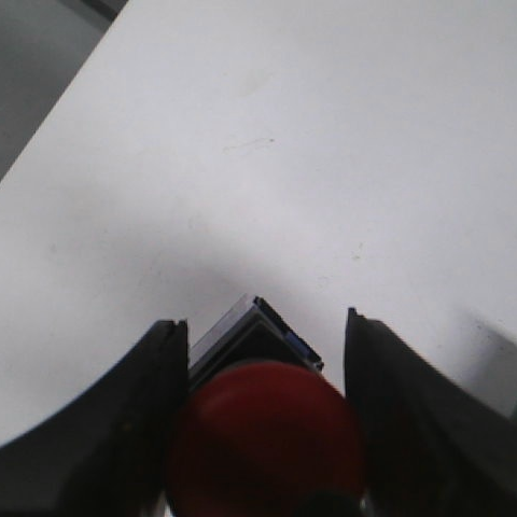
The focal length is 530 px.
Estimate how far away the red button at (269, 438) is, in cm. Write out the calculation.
True size ≈ 3.6 cm
Edges: (176, 438), (359, 438)
Size in pixels = 359 − 176 = 183 px
Distance from the camera = focal length × true size ÷ size in pixels = 530 × 3.6 ÷ 183 = 10.4 cm
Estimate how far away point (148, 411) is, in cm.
9.0
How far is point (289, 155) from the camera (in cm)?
25.4
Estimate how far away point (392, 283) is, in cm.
26.0
